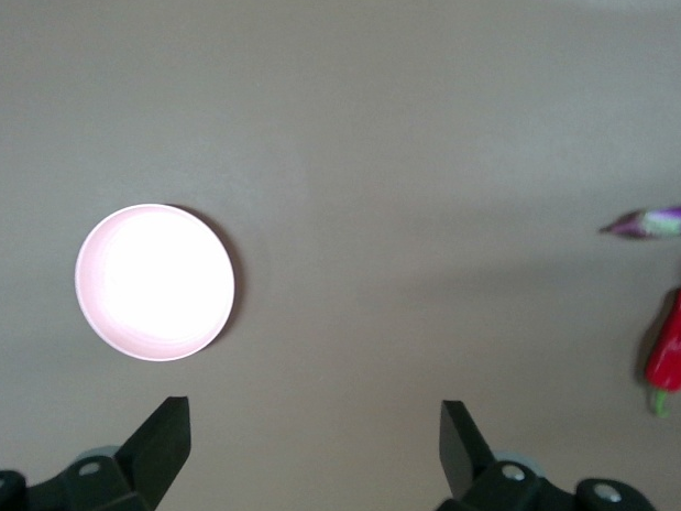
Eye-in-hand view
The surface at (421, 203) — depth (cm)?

53.4 centimetres.

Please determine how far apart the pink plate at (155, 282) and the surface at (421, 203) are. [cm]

35.2 centimetres or so.

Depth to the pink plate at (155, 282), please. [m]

0.543 metres.

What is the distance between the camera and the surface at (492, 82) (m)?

It's 0.516 metres away.

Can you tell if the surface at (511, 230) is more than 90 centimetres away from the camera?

No.

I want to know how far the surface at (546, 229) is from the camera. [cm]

It's 53.6 centimetres away.

